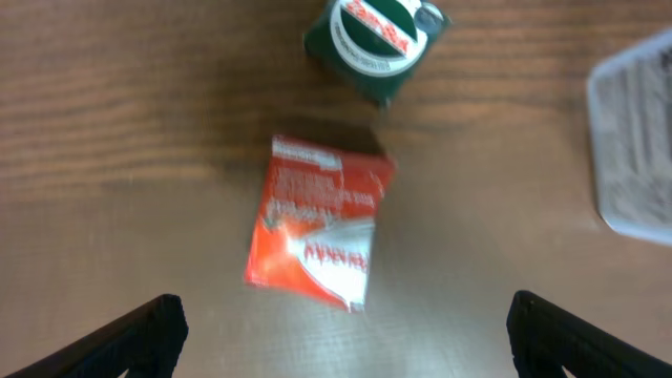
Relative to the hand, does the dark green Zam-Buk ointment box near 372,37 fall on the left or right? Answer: right
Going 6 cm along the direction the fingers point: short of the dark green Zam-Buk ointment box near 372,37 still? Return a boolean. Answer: true
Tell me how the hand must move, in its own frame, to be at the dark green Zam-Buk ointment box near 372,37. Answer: right 1.9 cm, then up 6.5 cm, then forward 14.1 cm
